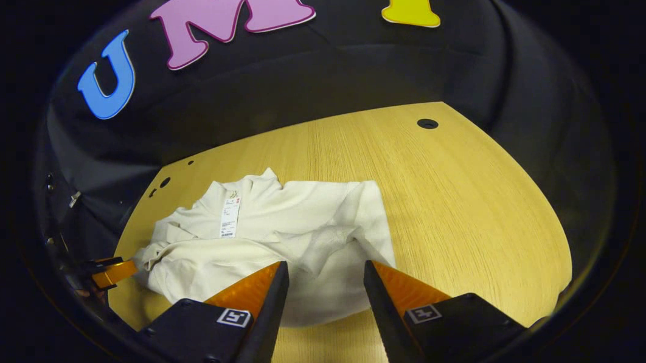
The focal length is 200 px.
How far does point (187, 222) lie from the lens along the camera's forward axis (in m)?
0.351

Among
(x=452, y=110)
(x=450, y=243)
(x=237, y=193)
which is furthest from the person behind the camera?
(x=452, y=110)

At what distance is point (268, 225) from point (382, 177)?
0.723 ft

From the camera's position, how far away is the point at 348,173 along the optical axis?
0.370 metres

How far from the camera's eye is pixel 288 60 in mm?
367

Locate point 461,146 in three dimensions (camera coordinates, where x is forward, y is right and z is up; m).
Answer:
(0.349, 0.310, 0.089)

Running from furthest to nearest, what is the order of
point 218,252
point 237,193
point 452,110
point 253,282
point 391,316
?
point 452,110 > point 237,193 > point 218,252 > point 253,282 > point 391,316

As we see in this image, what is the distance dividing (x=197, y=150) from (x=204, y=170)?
13.8cm

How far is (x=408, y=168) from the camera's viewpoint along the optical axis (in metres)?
0.342

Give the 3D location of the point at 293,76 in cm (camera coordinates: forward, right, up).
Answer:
(41.2, -7.1, 29.4)

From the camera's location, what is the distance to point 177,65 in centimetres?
28.3

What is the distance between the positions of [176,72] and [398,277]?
0.595m

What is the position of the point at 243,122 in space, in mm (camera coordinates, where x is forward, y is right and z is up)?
(520, -237, 199)

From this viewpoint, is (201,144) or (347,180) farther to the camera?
(201,144)

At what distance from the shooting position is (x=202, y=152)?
0.605 m

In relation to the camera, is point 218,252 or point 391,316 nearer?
point 391,316

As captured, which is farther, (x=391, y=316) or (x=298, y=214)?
(x=298, y=214)

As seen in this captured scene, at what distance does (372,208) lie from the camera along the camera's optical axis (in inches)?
11.10

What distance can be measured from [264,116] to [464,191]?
0.530 meters

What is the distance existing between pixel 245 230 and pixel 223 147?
411 mm

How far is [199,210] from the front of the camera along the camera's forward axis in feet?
1.184

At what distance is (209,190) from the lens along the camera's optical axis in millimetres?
410

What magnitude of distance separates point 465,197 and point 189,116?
699 mm
